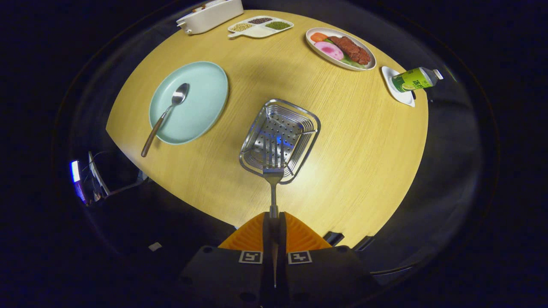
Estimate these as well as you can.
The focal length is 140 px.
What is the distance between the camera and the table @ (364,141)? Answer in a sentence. The table @ (364,141) sits about 25.6cm away.
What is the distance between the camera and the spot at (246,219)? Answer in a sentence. The spot at (246,219) sits about 27.6cm away.
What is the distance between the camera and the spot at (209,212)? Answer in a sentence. The spot at (209,212) sits about 27.4cm away.
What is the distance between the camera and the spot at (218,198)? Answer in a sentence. The spot at (218,198) sits about 26.7cm away.
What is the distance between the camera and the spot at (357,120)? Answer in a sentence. The spot at (357,120) sits about 25.0cm away.
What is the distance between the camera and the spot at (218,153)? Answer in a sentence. The spot at (218,153) sits about 25.3cm away.
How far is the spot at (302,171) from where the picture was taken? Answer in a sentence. Its depth is about 25.9cm.
